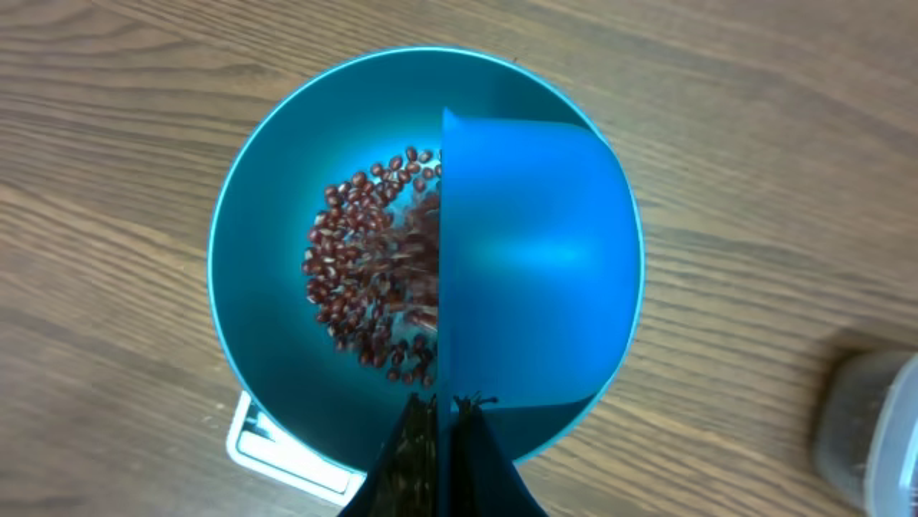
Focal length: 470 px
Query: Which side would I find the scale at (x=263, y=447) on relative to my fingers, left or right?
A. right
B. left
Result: B.
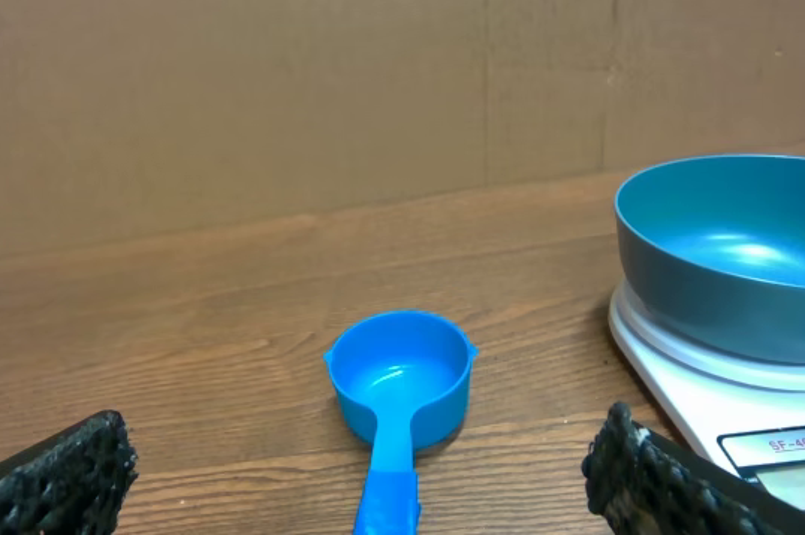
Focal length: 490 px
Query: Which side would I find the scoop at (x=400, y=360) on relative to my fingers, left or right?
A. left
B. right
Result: B.
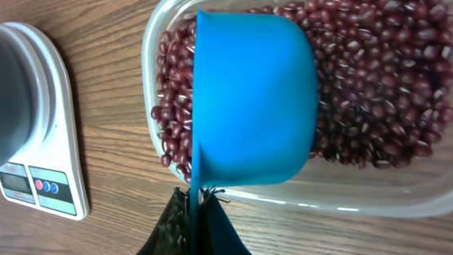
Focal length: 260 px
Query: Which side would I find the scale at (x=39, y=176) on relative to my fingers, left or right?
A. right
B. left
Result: B.
